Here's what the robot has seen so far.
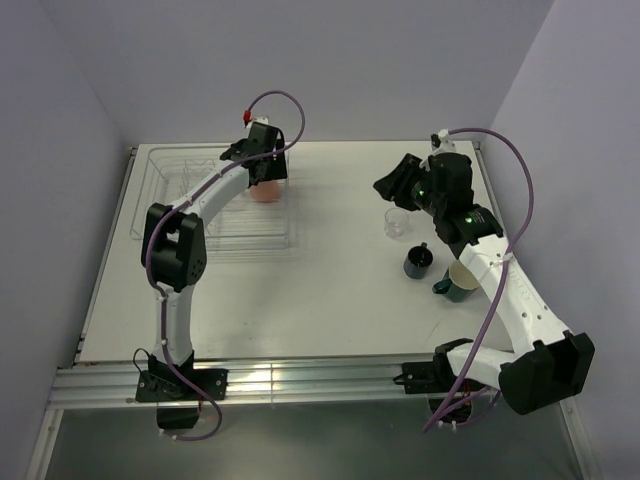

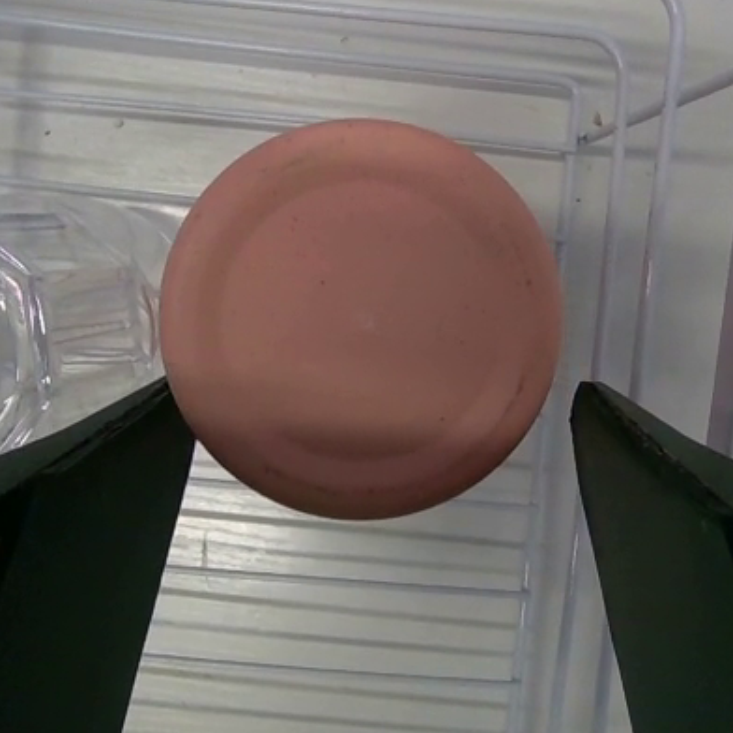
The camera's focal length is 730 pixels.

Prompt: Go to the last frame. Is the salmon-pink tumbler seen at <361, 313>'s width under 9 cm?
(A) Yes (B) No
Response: A

